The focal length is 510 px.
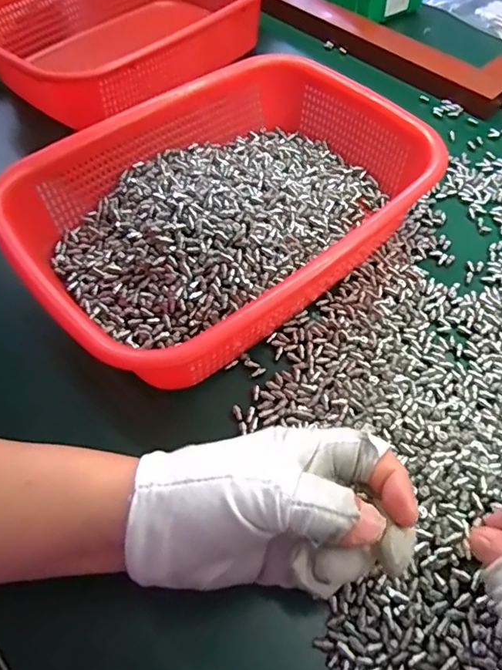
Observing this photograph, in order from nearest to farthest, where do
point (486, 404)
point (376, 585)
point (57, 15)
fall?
point (376, 585) < point (486, 404) < point (57, 15)

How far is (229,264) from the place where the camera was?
0.345m

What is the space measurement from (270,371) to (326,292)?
0.073 metres

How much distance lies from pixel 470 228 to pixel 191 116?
0.249 m

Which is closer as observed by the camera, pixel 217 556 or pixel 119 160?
pixel 217 556

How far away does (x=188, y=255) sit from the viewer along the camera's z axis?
1.130 ft

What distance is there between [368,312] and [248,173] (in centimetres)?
14.9

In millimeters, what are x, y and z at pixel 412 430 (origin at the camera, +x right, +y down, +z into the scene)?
(96, 56, 301)

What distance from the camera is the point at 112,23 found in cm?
57.7

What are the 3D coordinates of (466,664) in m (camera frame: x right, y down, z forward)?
(0.102, 0.153, 0.247)

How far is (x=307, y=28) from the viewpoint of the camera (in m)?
0.545

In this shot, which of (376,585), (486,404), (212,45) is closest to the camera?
(376,585)

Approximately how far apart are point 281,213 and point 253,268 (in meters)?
0.056

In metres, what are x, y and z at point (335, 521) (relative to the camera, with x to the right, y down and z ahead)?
(0.034, 0.073, 0.208)

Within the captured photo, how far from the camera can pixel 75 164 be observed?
376 millimetres

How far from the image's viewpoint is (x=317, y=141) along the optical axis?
44.2 cm

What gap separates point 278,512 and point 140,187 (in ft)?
0.881

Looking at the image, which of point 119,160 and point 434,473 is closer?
point 434,473

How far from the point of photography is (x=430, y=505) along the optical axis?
0.283 meters

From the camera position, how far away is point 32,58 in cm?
55.6

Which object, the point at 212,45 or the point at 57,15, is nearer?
the point at 212,45

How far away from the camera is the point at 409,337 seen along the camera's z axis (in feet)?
1.127

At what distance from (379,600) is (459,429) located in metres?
0.105
